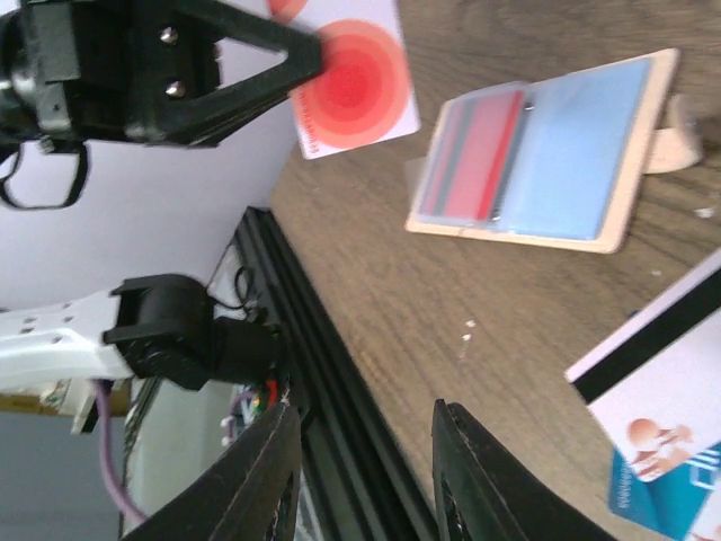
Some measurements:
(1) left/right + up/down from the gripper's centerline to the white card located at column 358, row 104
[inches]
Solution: left: 0.1; up: 2.2
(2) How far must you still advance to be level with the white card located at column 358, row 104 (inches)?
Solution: 5.3
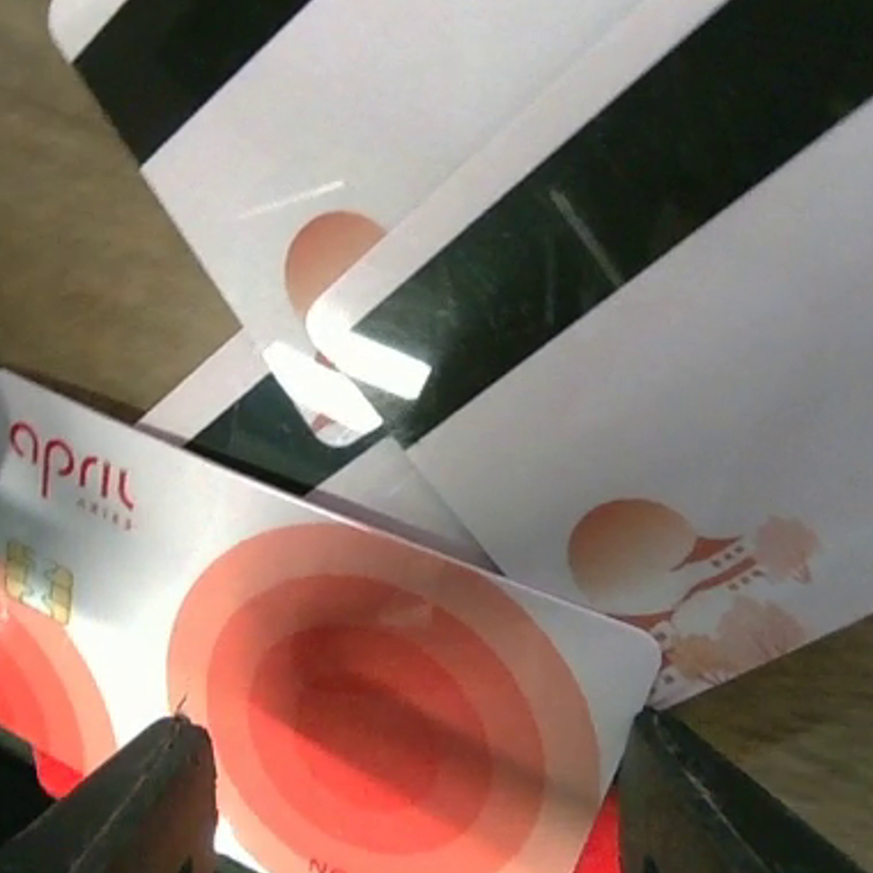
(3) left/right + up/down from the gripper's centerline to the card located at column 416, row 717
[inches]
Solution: right: 0.0; up: 0.1
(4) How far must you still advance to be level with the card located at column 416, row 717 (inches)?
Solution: 0.2
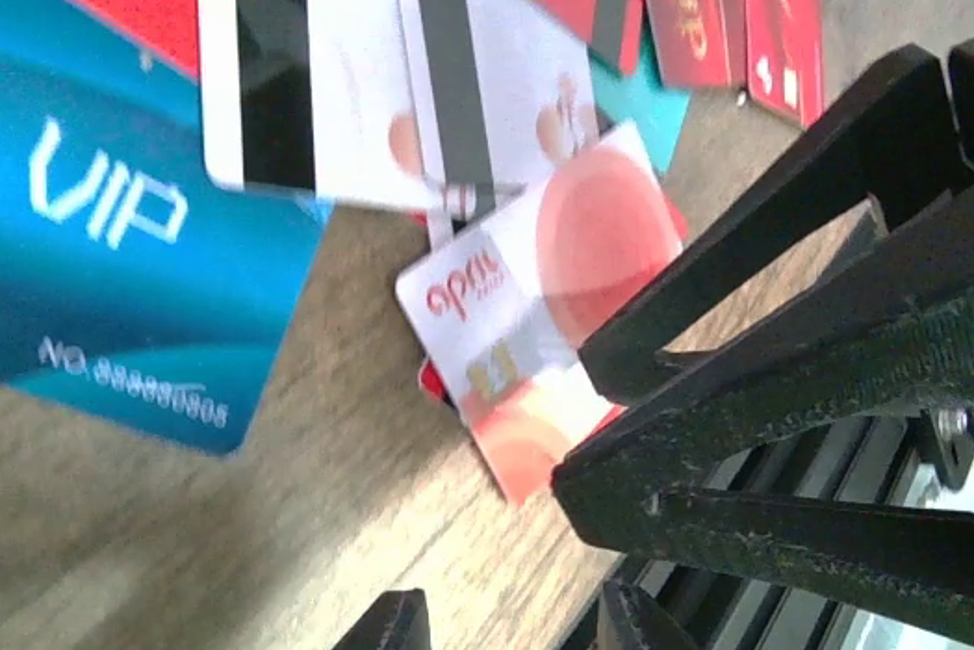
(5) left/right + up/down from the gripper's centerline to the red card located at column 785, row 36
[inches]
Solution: right: 3.6; up: 2.8
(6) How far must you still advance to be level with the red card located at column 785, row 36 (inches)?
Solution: 7.6
